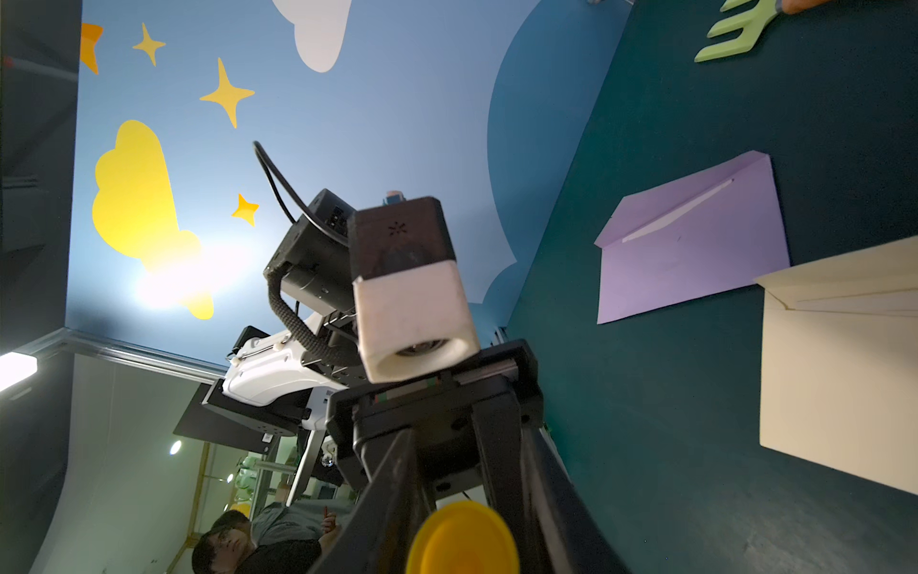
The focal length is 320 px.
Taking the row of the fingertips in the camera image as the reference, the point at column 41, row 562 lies below it.
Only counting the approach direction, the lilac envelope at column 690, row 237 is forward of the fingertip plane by 256 mm.
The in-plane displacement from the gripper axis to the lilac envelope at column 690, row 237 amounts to 236 mm right and 37 mm down.
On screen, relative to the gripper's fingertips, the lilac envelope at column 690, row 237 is higher.
